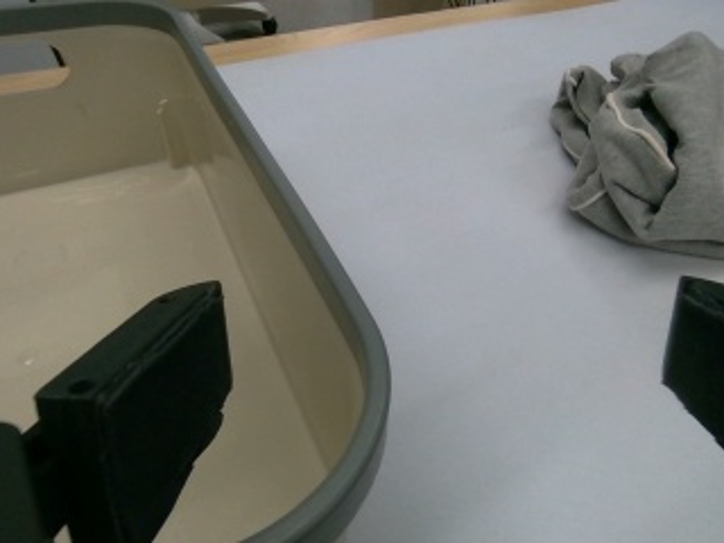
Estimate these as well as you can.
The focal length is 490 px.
Is the spot at x=195, y=333 nearer the camera than the spot at x=691, y=435 is? True or false?
=> true
Is the spot at x=670, y=254 nearer the camera than the spot at x=446, y=53 is? True or false?
=> true
Is the spot at x=632, y=145 nearer the camera than the spot at x=304, y=487 is? True or false?
=> false
